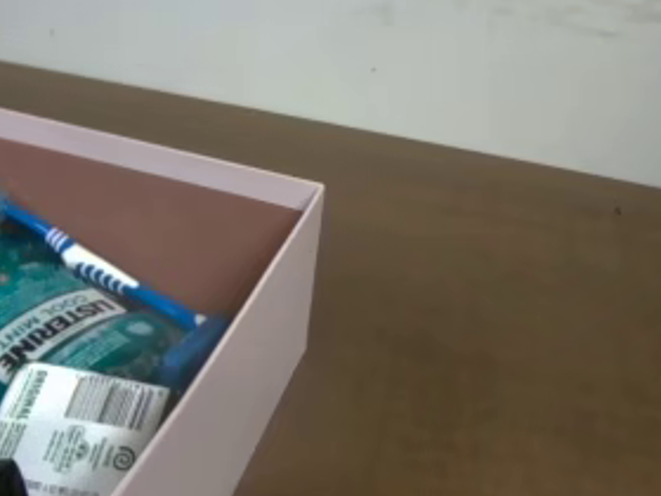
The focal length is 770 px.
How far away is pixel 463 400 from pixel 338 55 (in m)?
0.333

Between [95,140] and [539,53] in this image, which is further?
[539,53]

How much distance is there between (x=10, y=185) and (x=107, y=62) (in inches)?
11.77

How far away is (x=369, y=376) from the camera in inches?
14.79

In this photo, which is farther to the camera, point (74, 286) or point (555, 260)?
point (555, 260)

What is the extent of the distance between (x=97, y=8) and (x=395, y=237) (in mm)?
324

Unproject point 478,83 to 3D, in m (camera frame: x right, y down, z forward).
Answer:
(0.117, -0.129, 0.593)

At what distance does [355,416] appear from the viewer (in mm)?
351

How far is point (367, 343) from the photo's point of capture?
0.397 meters

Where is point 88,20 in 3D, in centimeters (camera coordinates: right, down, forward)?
(-19.4, -18.5, 63.4)

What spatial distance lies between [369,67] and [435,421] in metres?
0.336

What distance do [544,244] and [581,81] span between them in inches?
6.04

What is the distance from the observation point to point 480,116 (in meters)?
0.606

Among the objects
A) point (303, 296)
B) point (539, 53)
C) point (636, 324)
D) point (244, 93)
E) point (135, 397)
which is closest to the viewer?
point (135, 397)

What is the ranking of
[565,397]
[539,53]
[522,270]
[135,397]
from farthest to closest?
1. [539,53]
2. [522,270]
3. [565,397]
4. [135,397]

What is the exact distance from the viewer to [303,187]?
33.6 centimetres

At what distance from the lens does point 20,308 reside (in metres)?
0.334

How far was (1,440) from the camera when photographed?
25.9 cm

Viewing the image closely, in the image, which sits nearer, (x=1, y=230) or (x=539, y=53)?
(x=1, y=230)

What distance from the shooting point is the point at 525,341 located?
1.353 feet

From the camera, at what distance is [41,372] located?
0.891ft

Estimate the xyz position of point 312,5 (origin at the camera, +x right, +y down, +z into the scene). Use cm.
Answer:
(-1.2, -18.7, 59.0)

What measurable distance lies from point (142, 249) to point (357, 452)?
14.2 centimetres
